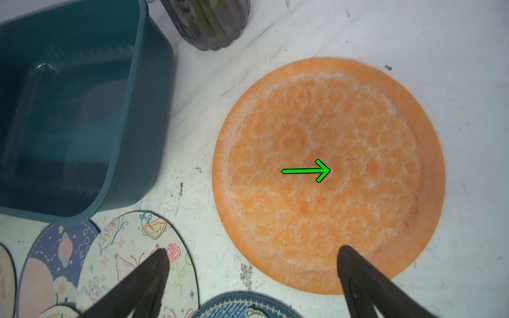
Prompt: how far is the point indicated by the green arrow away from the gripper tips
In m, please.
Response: Approx. 0.12 m.

